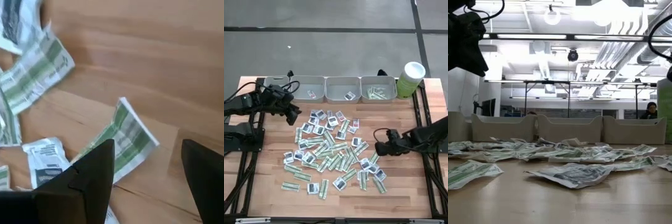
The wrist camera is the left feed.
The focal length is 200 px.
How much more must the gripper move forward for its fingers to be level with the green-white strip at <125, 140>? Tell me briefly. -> 1.9 centimeters more.
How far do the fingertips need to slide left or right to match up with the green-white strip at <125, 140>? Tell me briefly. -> That's 1.5 centimeters left.
